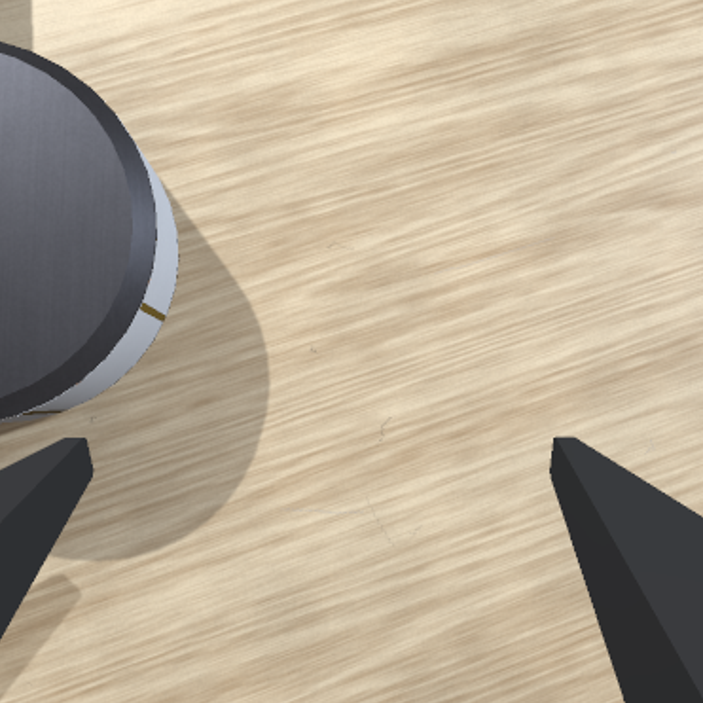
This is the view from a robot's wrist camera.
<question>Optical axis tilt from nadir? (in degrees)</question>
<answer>About 6 degrees.</answer>
